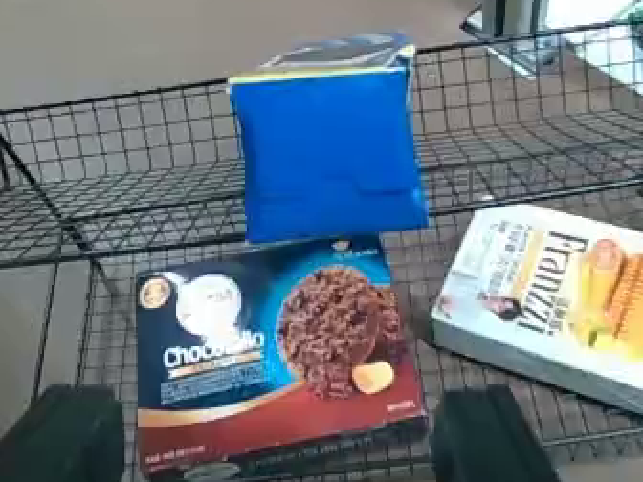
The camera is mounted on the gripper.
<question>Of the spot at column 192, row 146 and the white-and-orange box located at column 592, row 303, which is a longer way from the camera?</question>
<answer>the spot at column 192, row 146</answer>
